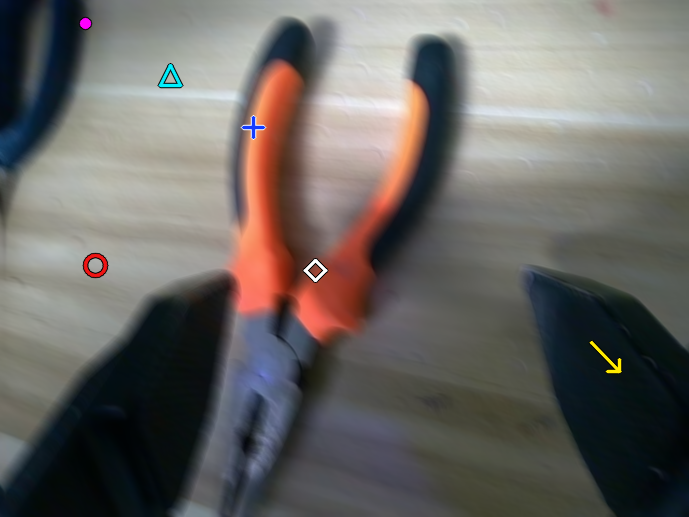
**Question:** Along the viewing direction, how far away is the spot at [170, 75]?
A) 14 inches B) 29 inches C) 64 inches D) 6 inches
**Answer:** D) 6 inches

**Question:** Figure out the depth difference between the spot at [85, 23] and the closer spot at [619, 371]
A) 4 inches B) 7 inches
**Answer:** A) 4 inches

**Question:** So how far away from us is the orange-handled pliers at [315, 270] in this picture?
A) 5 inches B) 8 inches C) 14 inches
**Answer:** A) 5 inches

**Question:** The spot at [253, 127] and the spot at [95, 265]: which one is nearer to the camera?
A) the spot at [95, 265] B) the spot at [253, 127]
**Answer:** B) the spot at [253, 127]

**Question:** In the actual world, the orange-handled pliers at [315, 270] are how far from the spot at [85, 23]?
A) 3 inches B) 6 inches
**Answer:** B) 6 inches

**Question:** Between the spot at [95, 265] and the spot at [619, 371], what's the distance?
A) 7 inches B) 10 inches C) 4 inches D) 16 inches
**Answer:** A) 7 inches

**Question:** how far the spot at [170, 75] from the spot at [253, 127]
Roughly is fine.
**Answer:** 2 inches.

